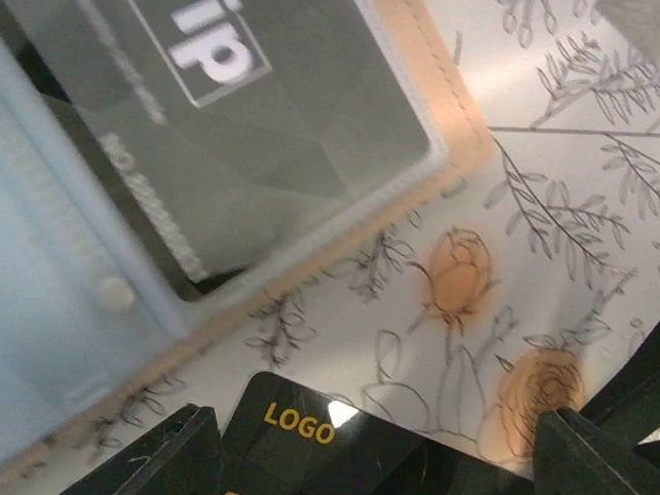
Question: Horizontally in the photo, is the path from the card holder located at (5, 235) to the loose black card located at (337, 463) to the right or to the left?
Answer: right

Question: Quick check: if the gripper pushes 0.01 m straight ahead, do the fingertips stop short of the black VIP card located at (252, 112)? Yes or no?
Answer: yes

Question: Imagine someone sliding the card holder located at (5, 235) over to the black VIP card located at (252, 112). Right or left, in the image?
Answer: right

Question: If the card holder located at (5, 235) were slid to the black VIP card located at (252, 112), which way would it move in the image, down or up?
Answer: up

